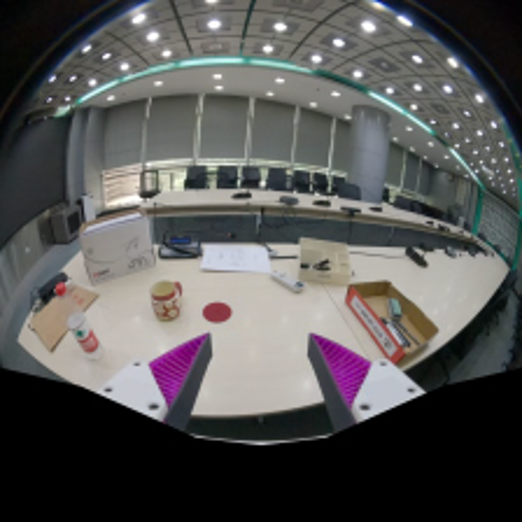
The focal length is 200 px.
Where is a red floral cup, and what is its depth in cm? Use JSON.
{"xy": [166, 297], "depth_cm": 50.8}
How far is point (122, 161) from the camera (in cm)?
391.2
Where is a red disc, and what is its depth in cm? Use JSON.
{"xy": [215, 313], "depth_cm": 59.4}
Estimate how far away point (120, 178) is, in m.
4.11
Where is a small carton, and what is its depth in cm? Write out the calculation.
Location: (313, 250)
Opposite edges: (299, 259), (348, 264)
Size in pixels = sqrt((348 - 299)**2 + (264 - 259)**2) = 49 px
Actual size ~ 21.2 cm
Depth = focal length * actual size / size in pixels = 200 * 21.2 / 49 = 86.5 cm
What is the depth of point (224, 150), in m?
4.81
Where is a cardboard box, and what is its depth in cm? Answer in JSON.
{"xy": [115, 245], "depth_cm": 63.1}
